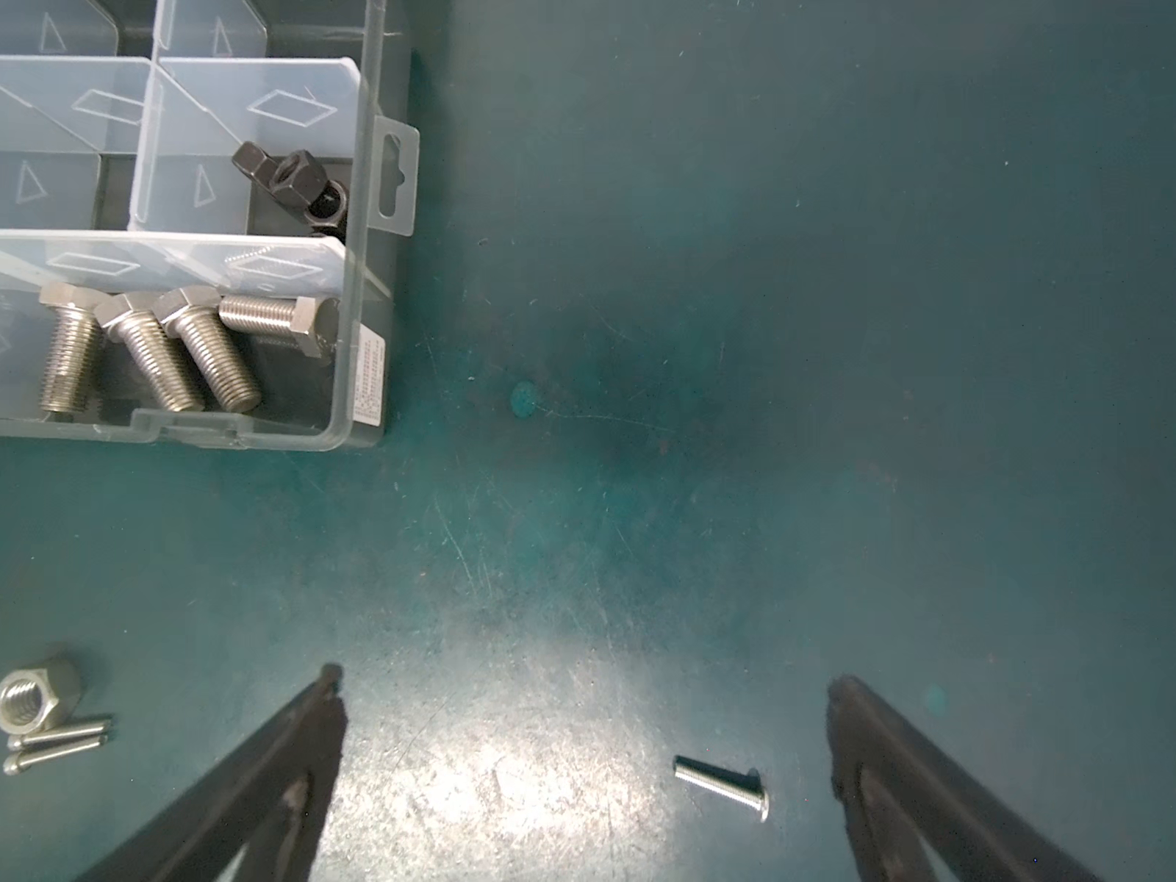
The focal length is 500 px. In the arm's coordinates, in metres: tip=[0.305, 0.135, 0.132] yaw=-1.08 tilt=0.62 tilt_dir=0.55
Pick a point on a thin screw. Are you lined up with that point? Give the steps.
Thin screw: at (721, 784)
Where the gripper would land if lowered vertically: (588, 595)
Gap right in the image ≈ 0.053 m
Gap up in the image ≈ -0.070 m
Image right, in the arm's axes = (cos(yaw), sin(yaw)) = (cos(-1.08), sin(-1.08)) = (0.471, -0.882)
Image up, in the arm's axes = (-sin(yaw), cos(yaw)) = (0.882, 0.471)
Move = gap right × image right + gap up × image up = 0.053 × (0.471, -0.882) + (-0.070) × (0.882, 0.471) = (-0.037, -0.080) m
Goal = tip + move = (0.305, 0.135) + (-0.037, -0.080) = (0.268, 0.055) m
Distance to move = √((-0.037)² + (-0.080)²) = 0.088 m
Lined up (within 0.02 m)? 0.088 ≥ 0.02, so no
